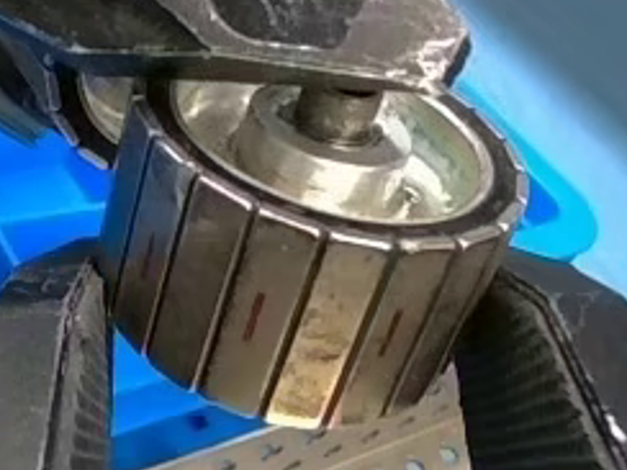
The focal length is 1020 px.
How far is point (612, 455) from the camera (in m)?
0.065
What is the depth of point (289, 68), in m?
0.084
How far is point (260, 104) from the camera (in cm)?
8.1
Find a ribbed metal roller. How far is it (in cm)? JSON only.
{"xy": [307, 240], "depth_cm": 7.5}
